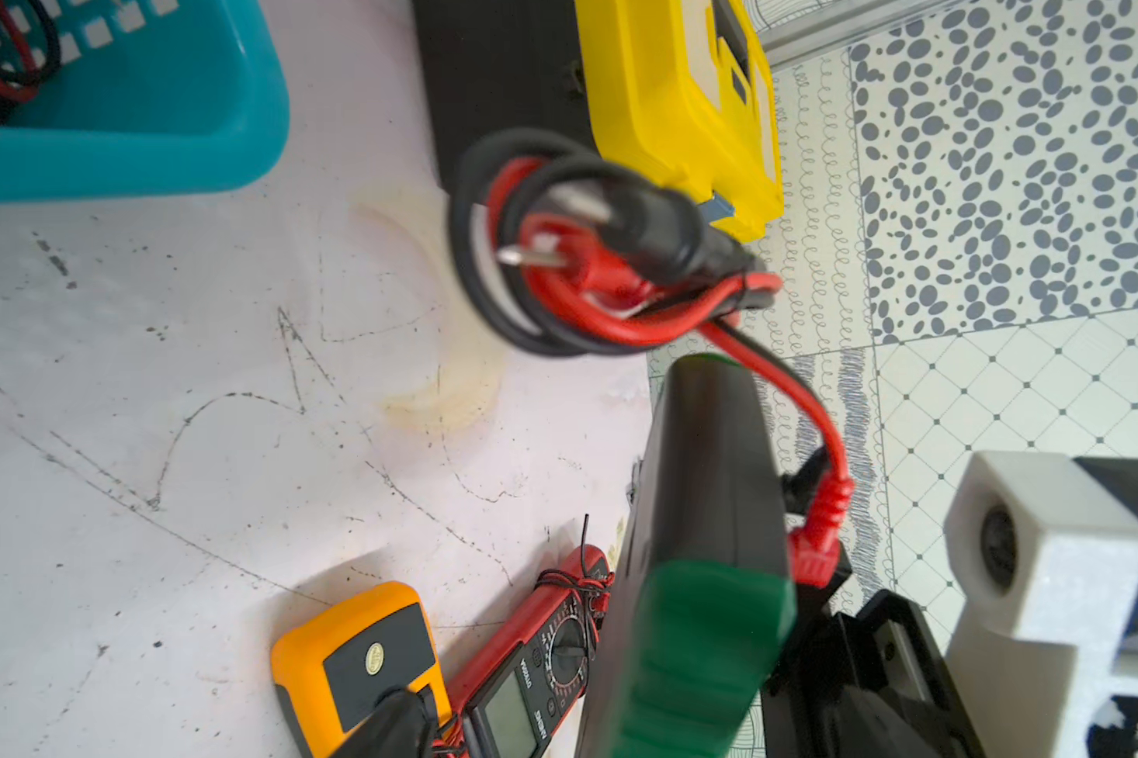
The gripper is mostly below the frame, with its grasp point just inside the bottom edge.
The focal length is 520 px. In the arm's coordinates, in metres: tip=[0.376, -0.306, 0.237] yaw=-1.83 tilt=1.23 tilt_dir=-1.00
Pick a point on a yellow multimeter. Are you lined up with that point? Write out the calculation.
Yellow multimeter: at (362, 652)
Spot straight below the gripper: (630, 727)
Offset right in the image ~ 0.085 m (measured in the arm's xy plane; from this camera angle, the point appears left of the landing spot)
Offset up in the image ~ 0.001 m
Image right, in the arm's axes = (cos(yaw), sin(yaw)) = (cos(-1.83), sin(-1.83)) = (-0.256, -0.967)
Image up, in the arm's axes = (-sin(yaw), cos(yaw)) = (0.967, -0.256)
Move = offset right * image right + offset up * image up = 0.085 * (-0.256, -0.967) + 0.001 * (0.967, -0.256) = (-0.021, -0.082) m
New position = tip + move = (0.376, -0.306) + (-0.021, -0.082) = (0.355, -0.388) m
Distance to move = sqrt((-0.021)**2 + (-0.082)**2) = 0.085 m
Lined up (within 0.02 m)? 0.085 >= 0.02, so no
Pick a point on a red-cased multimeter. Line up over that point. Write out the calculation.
Red-cased multimeter: at (512, 693)
Spot straight below the gripper: (630, 727)
Offset right in the image ~ 0.204 m (measured in the arm's xy plane; from this camera angle, the point appears left of the landing spot)
Offset up in the image ~ -0.032 m (measured in the arm's xy plane; from this camera angle, the point appears above the landing spot)
Image right, in the arm's axes = (cos(yaw), sin(yaw)) = (cos(-1.83), sin(-1.83)) = (-0.256, -0.967)
Image up, in the arm's axes = (-sin(yaw), cos(yaw)) = (0.967, -0.256)
Move = offset right * image right + offset up * image up = 0.204 * (-0.256, -0.967) + (-0.032) * (0.967, -0.256) = (-0.083, -0.189) m
New position = tip + move = (0.376, -0.306) + (-0.083, -0.189) = (0.293, -0.495) m
Distance to move = sqrt((-0.083)**2 + (-0.189)**2) = 0.206 m
Lined up already (within 0.02 m)? 0.206 >= 0.02, so no
